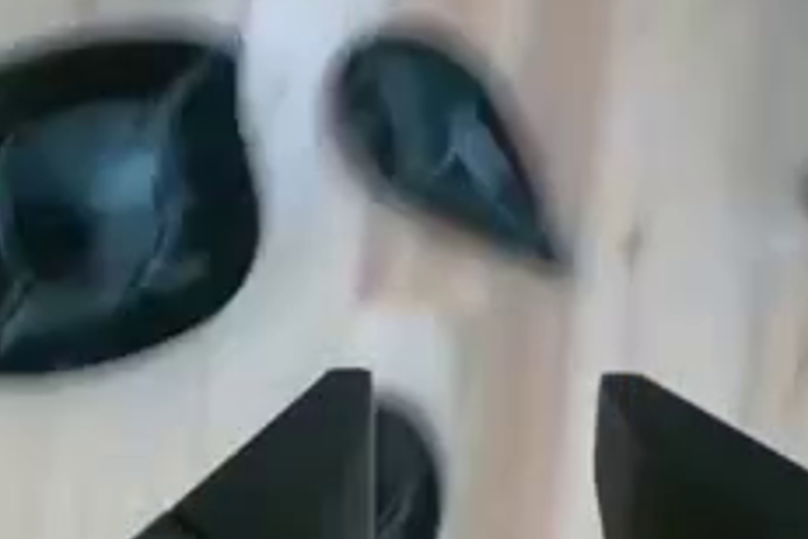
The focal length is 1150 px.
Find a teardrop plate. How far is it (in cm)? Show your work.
Position in the image: (449, 145)
Endpoints: (348, 50), (558, 261)
Size in the image = √((558 - 348)² + (261 - 50)²) = 298 px
True size ≈ 9.1 cm
Distance = focal length × true size / size in the image = 1150 × 9.1 / 298 = 35.1 cm
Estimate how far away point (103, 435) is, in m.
0.32
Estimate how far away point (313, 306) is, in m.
0.34
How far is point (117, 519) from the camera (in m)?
0.33
